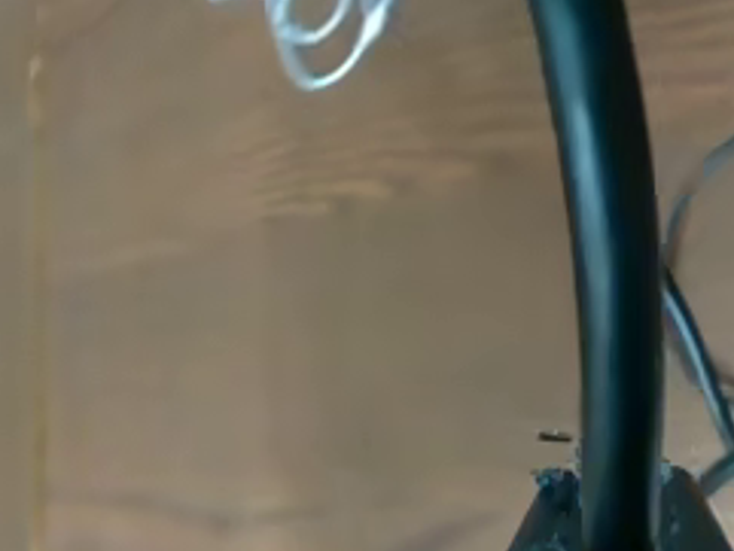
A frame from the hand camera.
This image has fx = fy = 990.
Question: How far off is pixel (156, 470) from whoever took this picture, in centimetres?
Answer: 81.6 centimetres

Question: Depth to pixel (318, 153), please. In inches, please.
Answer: 25.7 inches

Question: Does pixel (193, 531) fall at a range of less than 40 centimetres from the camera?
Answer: no

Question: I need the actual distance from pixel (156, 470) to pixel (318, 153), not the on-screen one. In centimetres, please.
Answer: 30.4 centimetres

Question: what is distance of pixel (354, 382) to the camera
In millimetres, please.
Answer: 621 millimetres

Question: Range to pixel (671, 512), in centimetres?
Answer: 8.3 centimetres

